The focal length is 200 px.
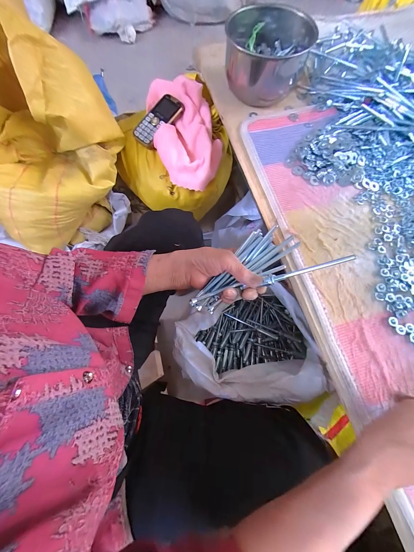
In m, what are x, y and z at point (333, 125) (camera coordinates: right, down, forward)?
(0.255, -0.305, 0.412)

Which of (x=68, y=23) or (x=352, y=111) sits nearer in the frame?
(x=352, y=111)

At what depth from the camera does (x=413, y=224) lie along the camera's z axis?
0.347 meters

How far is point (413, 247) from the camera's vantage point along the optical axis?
0.335m

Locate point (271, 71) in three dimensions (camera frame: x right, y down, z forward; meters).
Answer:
(0.128, -0.406, 0.406)

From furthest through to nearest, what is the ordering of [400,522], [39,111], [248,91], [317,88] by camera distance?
[317,88]
[248,91]
[39,111]
[400,522]

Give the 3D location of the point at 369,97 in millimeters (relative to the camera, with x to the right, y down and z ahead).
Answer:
(330, -362, 414)

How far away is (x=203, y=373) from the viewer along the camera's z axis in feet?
1.359

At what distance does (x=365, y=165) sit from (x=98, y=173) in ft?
1.754

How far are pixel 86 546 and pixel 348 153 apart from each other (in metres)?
0.596

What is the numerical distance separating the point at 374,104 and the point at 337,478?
61.7cm

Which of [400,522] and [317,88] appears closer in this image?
[400,522]

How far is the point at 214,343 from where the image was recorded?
1.609ft

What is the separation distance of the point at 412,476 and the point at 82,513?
0.274 meters

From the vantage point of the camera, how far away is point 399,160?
1.252 feet

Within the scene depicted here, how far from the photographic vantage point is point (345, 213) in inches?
14.14

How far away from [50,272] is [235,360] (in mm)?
422

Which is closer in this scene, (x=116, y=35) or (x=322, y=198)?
(x=322, y=198)

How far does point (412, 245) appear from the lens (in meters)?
0.337

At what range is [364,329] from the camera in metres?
0.300

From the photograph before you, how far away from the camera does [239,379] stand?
0.394 meters

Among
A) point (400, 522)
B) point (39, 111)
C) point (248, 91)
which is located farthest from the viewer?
point (248, 91)

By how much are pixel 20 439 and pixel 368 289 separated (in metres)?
0.444
